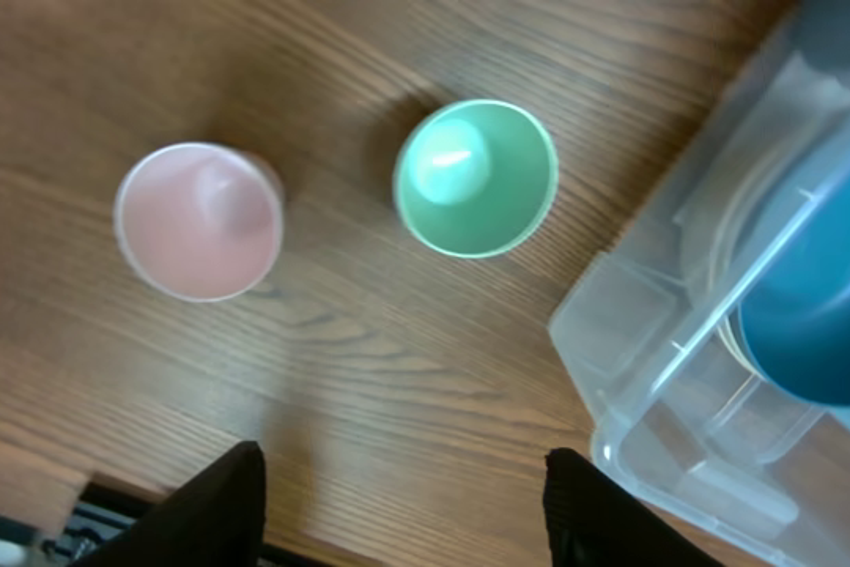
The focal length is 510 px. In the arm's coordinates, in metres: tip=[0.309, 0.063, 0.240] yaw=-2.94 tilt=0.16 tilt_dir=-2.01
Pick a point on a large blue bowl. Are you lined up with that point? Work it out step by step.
Large blue bowl: pixel (825, 309)
Going straight down, the gripper lands at: (371, 214)
Gap right in the picture: about 0.304 m
Gap up in the picture: about -0.061 m
Picture right, in the arm's axes = (cos(yaw), sin(yaw)) = (cos(-2.94), sin(-2.94)) = (-0.980, -0.200)
Picture up, in the arm's axes = (-sin(yaw), cos(yaw)) = (0.200, -0.980)
Move = gap right * picture right + gap up * picture up = 0.304 * (-0.980, -0.200) + (-0.061) * (0.200, -0.980) = (-0.310, -0.001) m
Goal = tip + move = (0.309, 0.063) + (-0.310, -0.001) = (-0.001, 0.062) m
Distance to move = sqrt((-0.310)^2 + (-0.001)^2) = 0.310 m
Lined up (within 0.02 m)? 0.310 >= 0.02, so no
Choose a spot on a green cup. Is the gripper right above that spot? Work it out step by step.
Green cup: pixel (476, 174)
Going straight down, the gripper lands at: (371, 214)
Gap right in the picture: about 0.066 m
Gap up in the picture: about 0.026 m
Picture right, in the arm's axes = (cos(yaw), sin(yaw)) = (cos(-2.94), sin(-2.94)) = (-0.980, -0.200)
Picture up, in the arm's axes = (-sin(yaw), cos(yaw)) = (0.200, -0.980)
Move = gap right * picture right + gap up * picture up = 0.066 * (-0.980, -0.200) + 0.026 * (0.200, -0.980) = (-0.059, -0.039) m
Goal = tip + move = (0.309, 0.063) + (-0.059, -0.039) = (0.250, 0.024) m
Distance to move = sqrt((-0.059)^2 + (-0.039)^2) = 0.071 m
Lined up (within 0.02 m)? 0.071 >= 0.02, so no
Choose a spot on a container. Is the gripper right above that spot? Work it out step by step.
Container: pixel (654, 306)
Going straight down, the gripper lands at: (371, 214)
Gap right in the picture: about 0.173 m
Gap up in the picture: about -0.051 m
Picture right, in the arm's axes = (cos(yaw), sin(yaw)) = (cos(-2.94), sin(-2.94)) = (-0.980, -0.200)
Picture up, in the arm's axes = (-sin(yaw), cos(yaw)) = (0.200, -0.980)
Move = gap right * picture right + gap up * picture up = 0.173 * (-0.980, -0.200) + (-0.051) * (0.200, -0.980) = (-0.180, 0.015) m
Goal = tip + move = (0.309, 0.063) + (-0.180, 0.015) = (0.129, 0.078) m
Distance to move = sqrt((-0.180)^2 + 0.015^2) = 0.181 m
Lined up (within 0.02 m)? 0.181 >= 0.02, so no
